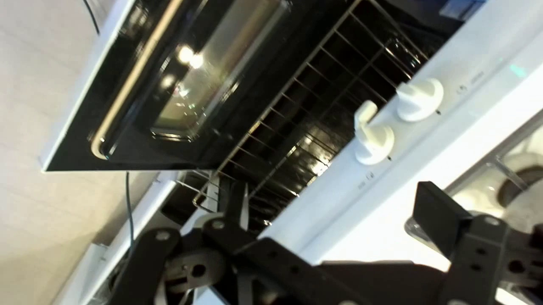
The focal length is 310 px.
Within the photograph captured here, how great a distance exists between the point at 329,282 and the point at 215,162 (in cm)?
89.7

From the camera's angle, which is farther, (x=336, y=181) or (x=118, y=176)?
(x=118, y=176)

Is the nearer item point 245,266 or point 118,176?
point 245,266

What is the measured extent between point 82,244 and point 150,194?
80.0cm

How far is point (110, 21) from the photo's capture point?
52.8 cm

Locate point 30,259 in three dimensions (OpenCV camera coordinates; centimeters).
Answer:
(-128.1, 55.3, 164.4)

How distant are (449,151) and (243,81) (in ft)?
1.690

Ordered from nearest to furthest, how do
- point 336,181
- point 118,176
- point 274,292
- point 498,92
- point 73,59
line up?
point 274,292 < point 498,92 < point 336,181 < point 73,59 < point 118,176

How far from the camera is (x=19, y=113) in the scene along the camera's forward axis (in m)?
1.235

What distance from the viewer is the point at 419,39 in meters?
0.575

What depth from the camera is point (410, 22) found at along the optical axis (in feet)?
1.923

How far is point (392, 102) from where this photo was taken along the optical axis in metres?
0.415

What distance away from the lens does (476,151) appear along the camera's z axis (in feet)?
1.132

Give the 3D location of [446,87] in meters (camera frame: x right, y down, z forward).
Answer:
(0.202, -0.079, 0.364)

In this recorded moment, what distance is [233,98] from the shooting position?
773 mm

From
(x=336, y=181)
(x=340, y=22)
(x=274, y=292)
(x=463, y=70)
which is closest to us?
(x=274, y=292)

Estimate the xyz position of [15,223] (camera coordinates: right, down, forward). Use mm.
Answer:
(-1251, 335, 1509)

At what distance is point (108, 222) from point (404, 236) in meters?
1.533

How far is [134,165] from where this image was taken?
77.2 cm

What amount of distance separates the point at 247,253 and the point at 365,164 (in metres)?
0.344

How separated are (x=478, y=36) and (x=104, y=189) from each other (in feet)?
5.002

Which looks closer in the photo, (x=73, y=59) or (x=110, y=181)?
(x=73, y=59)

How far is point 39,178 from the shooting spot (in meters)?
1.398
